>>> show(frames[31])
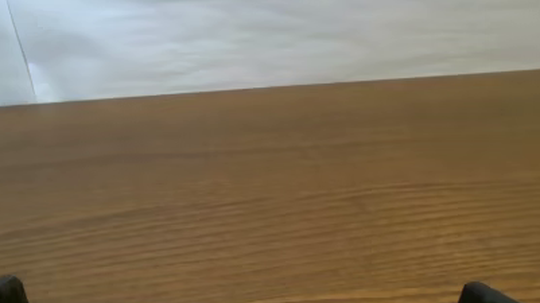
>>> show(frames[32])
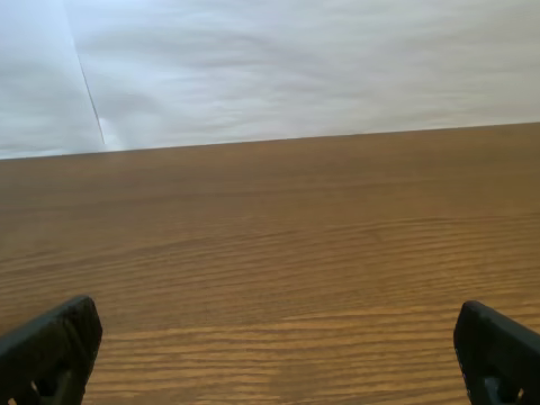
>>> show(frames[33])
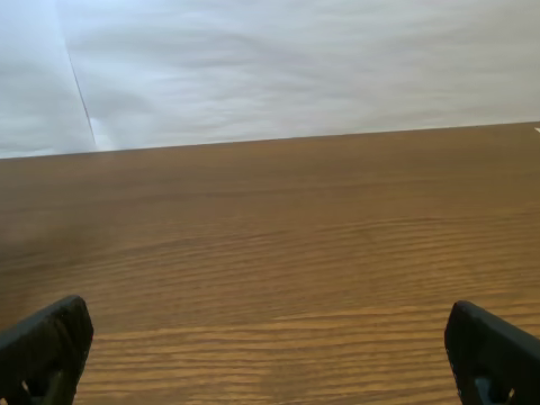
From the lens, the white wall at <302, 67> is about 0.570 metres away.
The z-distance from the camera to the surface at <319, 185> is 0.491 metres.
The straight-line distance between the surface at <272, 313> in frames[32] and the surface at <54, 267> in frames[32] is 0.235 metres.
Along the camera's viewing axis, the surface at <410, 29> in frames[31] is 0.624 metres out.
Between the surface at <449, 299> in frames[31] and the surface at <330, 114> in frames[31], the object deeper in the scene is the surface at <330, 114> in frames[31].
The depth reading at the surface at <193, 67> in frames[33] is 0.555 metres.
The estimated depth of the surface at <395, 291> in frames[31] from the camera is 0.316 metres.
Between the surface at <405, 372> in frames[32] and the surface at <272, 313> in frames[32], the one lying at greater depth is the surface at <272, 313> in frames[32].
